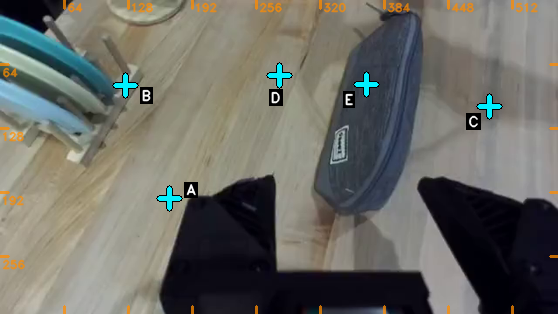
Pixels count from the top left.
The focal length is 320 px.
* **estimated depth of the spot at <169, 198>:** 32.4 cm
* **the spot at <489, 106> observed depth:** 39.5 cm
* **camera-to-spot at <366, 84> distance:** 31.8 cm
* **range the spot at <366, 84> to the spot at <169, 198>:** 23.0 cm
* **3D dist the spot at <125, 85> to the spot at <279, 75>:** 17.7 cm
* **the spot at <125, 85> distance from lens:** 35.5 cm
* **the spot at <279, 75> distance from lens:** 39.3 cm
